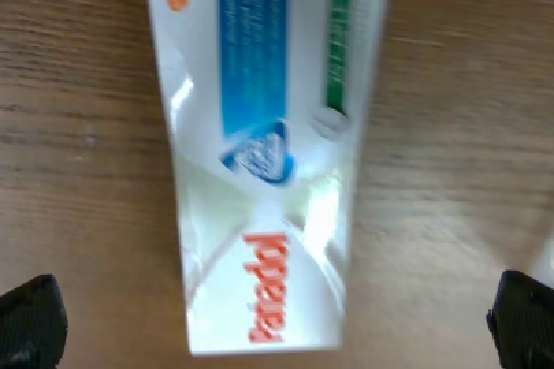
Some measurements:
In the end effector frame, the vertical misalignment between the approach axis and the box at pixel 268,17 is 5.5 centimetres up.
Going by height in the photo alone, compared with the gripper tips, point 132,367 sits lower.
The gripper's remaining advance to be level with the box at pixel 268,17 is 2.1 centimetres.
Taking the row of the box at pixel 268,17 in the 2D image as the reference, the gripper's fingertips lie below it.
